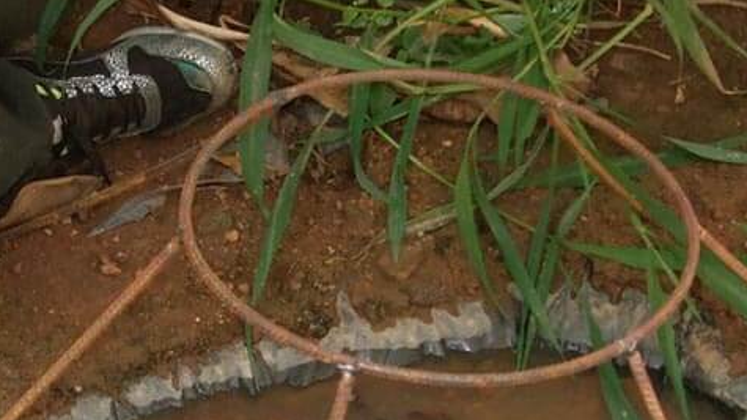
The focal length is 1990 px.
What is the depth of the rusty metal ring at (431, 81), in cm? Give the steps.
Edges: (177, 199), (699, 255)
Physical size: about 39.6 cm
Apparent size = sqrt((699 - 177)^2 + (255 - 199)^2) = 525 px
Distance from the camera = focal length * physical size / apparent size = 1990 * 39.6 / 525 = 150.1 cm
